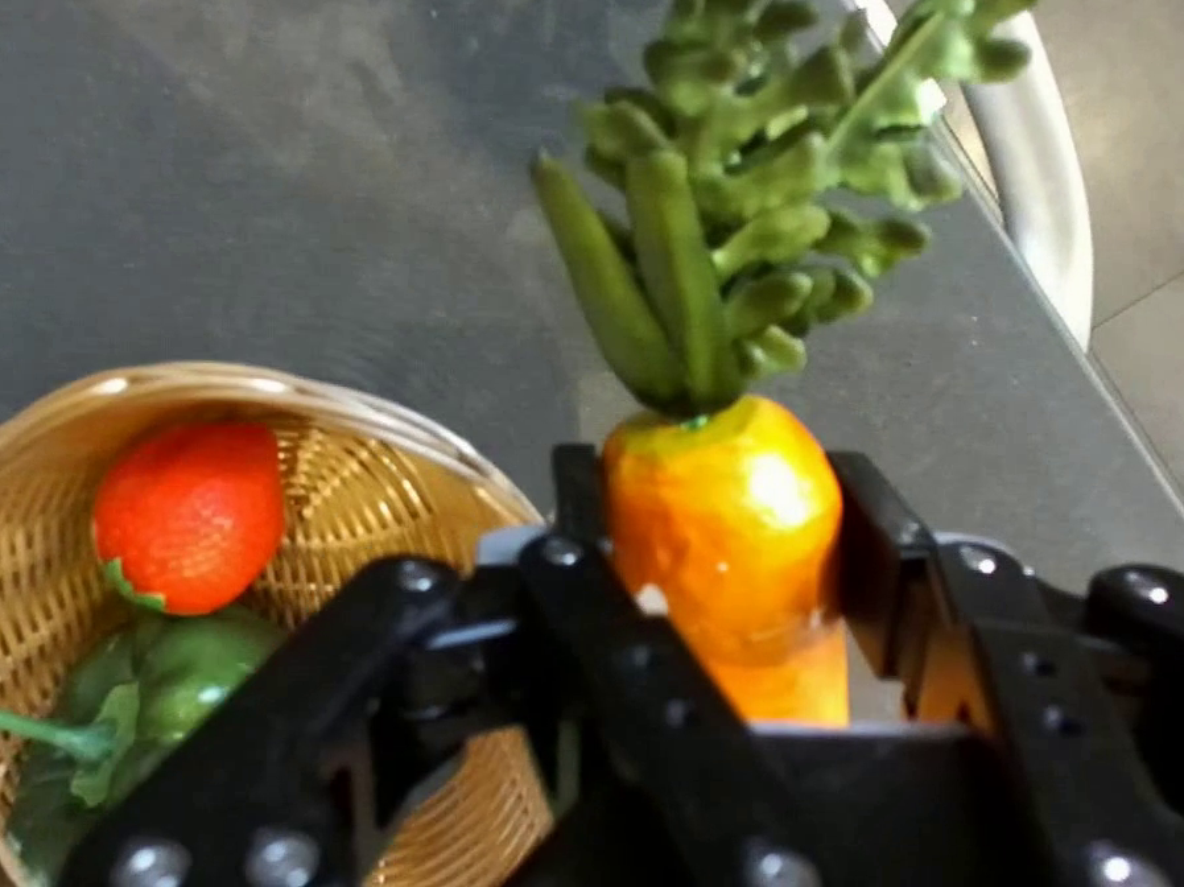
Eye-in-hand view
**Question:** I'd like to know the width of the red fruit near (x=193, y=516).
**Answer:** About 4.2 cm.

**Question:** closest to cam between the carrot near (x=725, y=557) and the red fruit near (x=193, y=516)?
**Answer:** The carrot.

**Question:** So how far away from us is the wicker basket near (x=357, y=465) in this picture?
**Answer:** About 23.9 cm.

